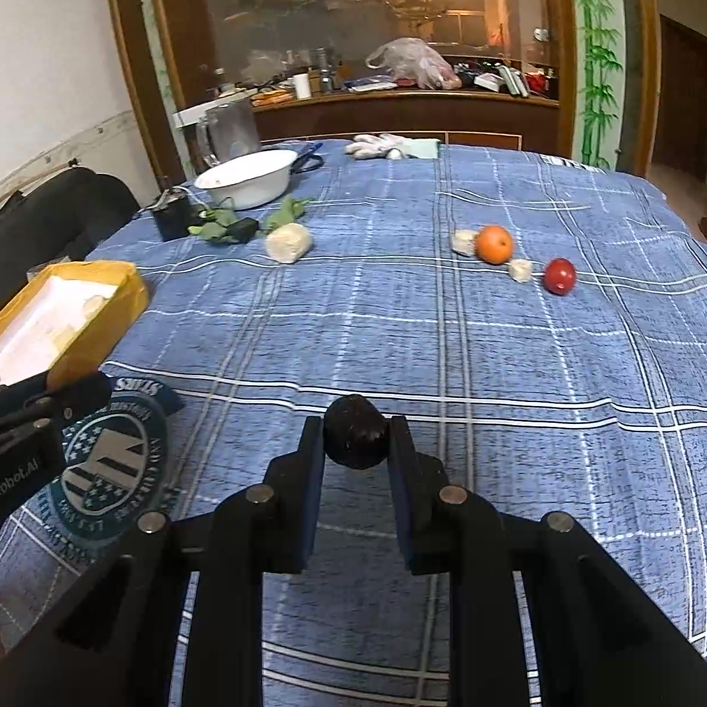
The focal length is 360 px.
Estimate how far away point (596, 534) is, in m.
0.132
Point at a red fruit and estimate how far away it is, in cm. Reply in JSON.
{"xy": [559, 275], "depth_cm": 25.2}
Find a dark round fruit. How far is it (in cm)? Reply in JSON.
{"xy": [356, 431], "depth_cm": 11.1}
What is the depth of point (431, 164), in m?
0.487
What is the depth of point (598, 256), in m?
0.298
